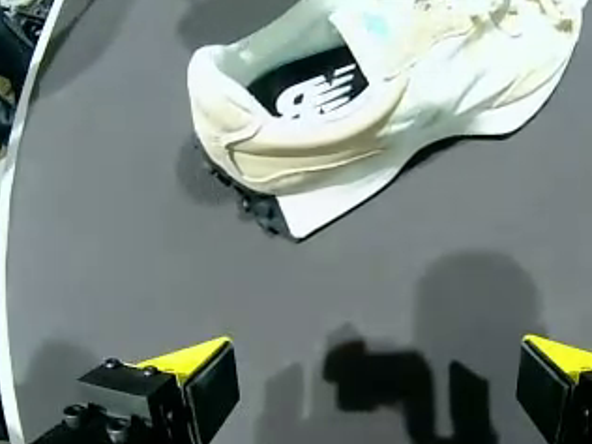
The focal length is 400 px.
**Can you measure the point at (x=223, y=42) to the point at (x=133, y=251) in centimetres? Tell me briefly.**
19.7cm or so.

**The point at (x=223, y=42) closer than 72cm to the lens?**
Yes.

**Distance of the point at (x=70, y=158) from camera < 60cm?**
Yes.

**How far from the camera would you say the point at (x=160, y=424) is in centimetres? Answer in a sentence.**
The depth is 7.1cm.

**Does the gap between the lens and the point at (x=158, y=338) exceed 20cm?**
Yes.

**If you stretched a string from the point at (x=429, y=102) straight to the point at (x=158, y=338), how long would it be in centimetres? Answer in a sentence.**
I'd say 22.7cm.

